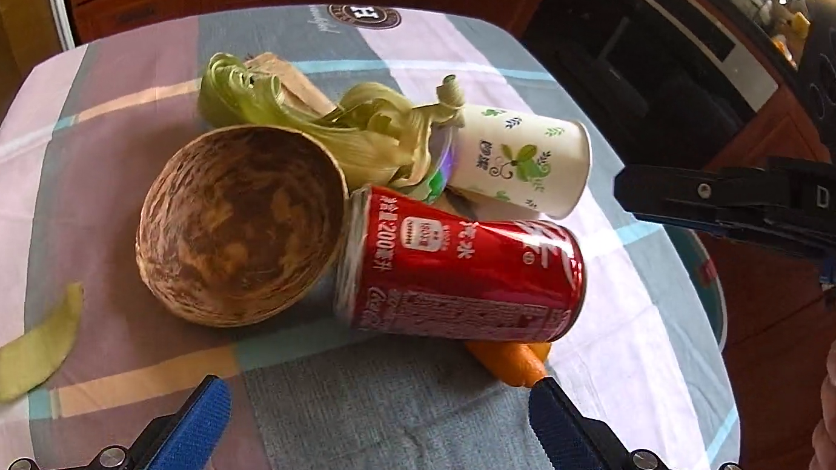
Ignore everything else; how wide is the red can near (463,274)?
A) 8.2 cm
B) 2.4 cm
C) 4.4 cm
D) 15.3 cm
C

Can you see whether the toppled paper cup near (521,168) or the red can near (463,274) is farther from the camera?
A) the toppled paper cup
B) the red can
A

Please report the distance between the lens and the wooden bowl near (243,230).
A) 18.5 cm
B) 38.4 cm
A

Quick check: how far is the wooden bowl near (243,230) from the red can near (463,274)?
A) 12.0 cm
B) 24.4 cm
A

